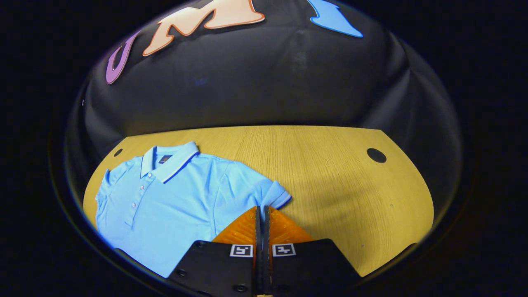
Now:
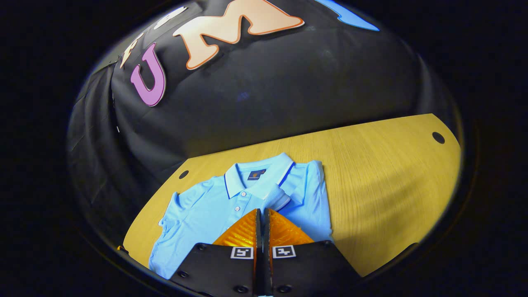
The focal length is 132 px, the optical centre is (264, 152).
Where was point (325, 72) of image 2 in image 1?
[254, 67]
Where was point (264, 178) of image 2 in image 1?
[168, 163]
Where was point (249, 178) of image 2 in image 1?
[160, 161]
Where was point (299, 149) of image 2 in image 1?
[207, 140]
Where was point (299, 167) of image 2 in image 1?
[201, 157]
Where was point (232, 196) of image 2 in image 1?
[142, 176]
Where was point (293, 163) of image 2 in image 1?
[197, 153]
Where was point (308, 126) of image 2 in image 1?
[225, 118]
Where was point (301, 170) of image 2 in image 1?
[202, 160]
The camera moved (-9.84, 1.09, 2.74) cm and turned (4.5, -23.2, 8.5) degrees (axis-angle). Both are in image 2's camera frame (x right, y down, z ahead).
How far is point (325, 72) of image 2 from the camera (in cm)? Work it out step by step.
Same point in image 1: (254, 67)
Lens distortion: too large to triangulate
Depth ≈ 23.8 cm
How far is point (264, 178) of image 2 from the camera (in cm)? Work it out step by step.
Same point in image 1: (168, 163)
Lens distortion: too large to triangulate
Depth ≈ 26.6 cm
